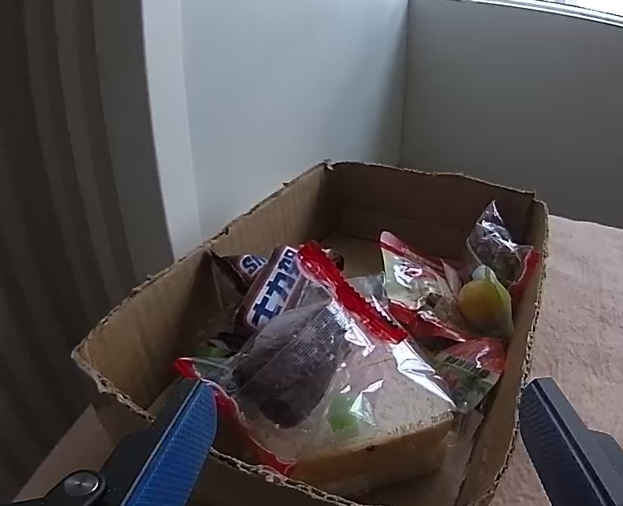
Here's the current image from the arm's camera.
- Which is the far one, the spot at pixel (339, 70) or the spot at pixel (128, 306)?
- The spot at pixel (339, 70).
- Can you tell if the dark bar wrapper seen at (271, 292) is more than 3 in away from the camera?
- Yes.
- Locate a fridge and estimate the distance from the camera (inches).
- Not in frame.
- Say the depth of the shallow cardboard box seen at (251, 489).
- 5.5 in.
